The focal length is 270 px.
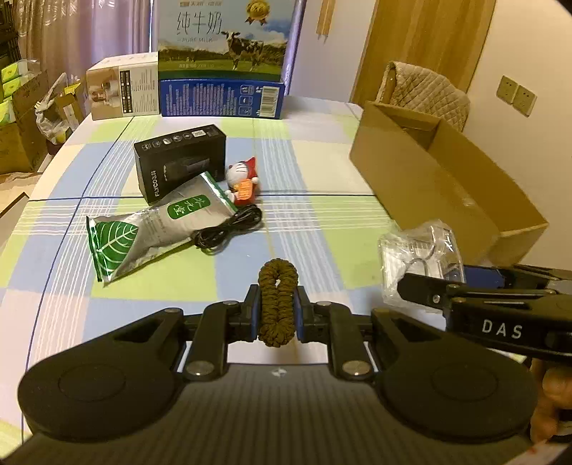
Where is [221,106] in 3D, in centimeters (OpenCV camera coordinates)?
(-13.0, -27.1, 55.1)

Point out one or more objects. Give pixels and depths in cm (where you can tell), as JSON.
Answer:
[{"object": "small box", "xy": [123, 89], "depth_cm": 47.1}, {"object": "brown hair tie", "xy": [278, 304]}, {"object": "milk carton", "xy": [222, 57], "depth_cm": 47.0}, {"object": "rack", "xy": [418, 250], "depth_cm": 18.8}, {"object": "silver-green pouch", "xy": [154, 229], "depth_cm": 27.9}, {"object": "red-and-white figurine", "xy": [243, 180], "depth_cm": 35.9}]

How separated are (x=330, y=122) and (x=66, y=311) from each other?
2.182ft

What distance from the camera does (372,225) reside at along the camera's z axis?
39.1 cm

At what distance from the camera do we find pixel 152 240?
0.916 feet

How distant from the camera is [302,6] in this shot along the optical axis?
1087mm

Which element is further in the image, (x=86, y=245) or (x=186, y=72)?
(x=186, y=72)

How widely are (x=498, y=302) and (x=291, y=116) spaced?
2.036 ft

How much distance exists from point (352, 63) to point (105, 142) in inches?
30.03

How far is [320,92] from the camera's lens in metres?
1.026

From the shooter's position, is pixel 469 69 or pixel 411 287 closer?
pixel 411 287

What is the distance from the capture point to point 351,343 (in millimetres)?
73

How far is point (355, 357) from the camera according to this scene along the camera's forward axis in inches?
2.57

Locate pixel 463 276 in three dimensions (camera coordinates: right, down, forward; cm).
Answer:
(14.1, 3.8, 16.7)

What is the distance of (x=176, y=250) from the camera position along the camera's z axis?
304 mm

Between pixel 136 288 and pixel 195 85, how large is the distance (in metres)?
0.446

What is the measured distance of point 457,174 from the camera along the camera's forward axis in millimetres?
466

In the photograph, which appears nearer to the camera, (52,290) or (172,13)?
(52,290)
